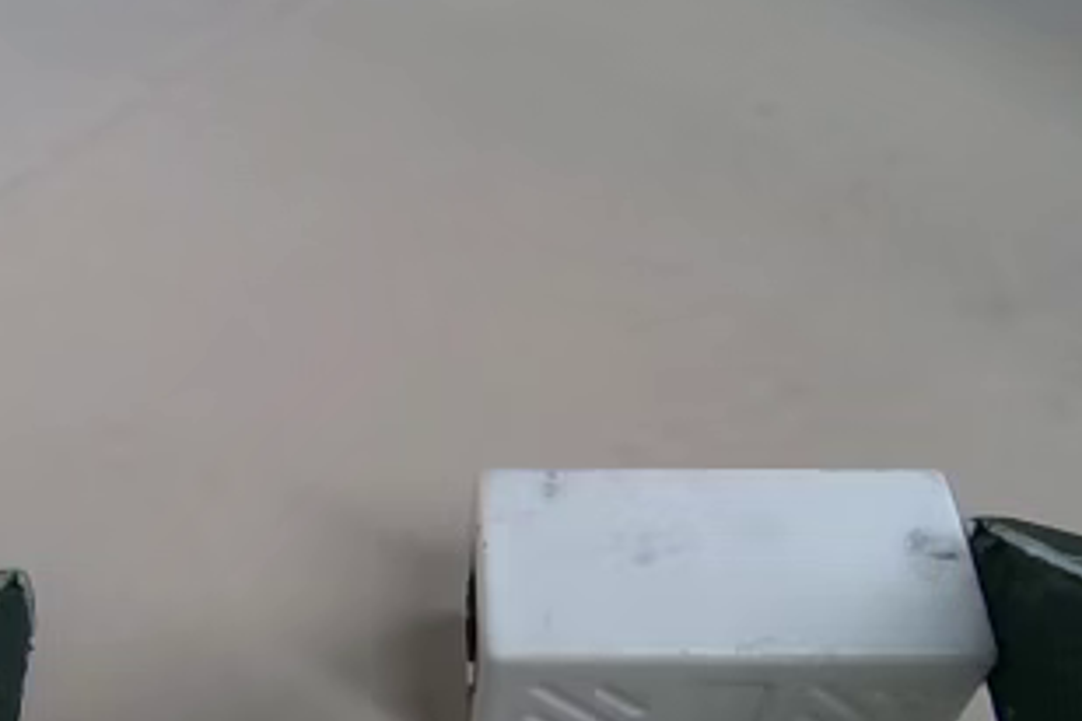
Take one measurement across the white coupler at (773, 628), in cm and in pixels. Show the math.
Physical size ≈ 3.5 cm
Edge pixels: (474, 628), (989, 628)
Apparent size = 989 - 474 = 515 px
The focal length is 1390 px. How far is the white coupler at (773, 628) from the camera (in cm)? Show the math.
Depth = focal length · physical size / apparent size = 1390 · 3.5 / 515 = 9.4 cm
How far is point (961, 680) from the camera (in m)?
0.095
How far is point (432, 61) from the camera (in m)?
0.173
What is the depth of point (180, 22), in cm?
17.7
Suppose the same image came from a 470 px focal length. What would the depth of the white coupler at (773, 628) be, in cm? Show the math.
Depth = focal length · physical size / apparent size = 470 · 3.5 / 515 = 3.2 cm
